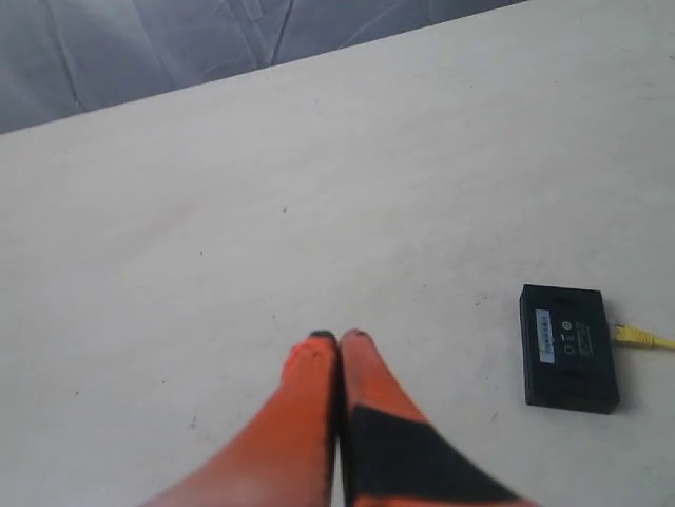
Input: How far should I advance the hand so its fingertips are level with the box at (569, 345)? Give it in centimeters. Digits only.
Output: 20.2
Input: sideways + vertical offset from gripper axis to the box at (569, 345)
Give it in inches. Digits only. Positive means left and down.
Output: (-6.1, 4.9)
